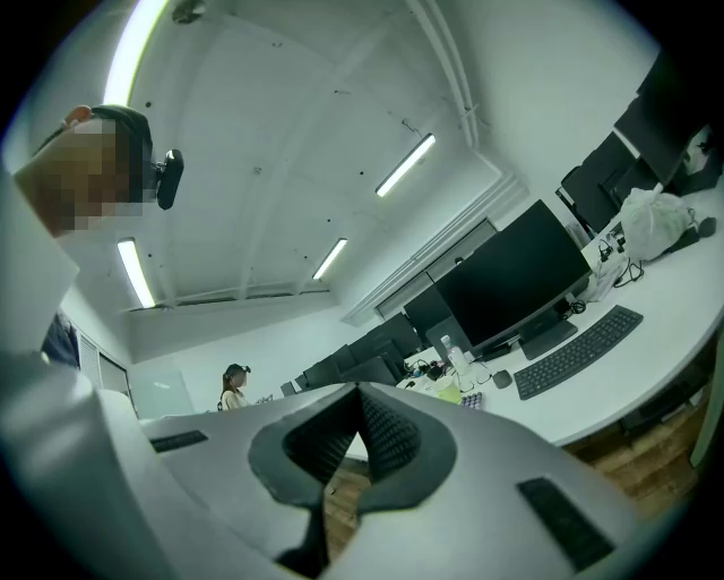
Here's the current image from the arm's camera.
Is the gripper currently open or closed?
Partly open, with its tips together.
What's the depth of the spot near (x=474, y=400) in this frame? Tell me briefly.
Roughly 0.44 m.
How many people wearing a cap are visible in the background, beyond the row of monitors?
There is one person wearing a cap in the background.
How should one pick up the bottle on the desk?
Grip its sides gently, keeping it upright.
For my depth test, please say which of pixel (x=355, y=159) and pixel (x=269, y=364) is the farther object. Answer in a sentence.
It would be pixel (x=269, y=364).
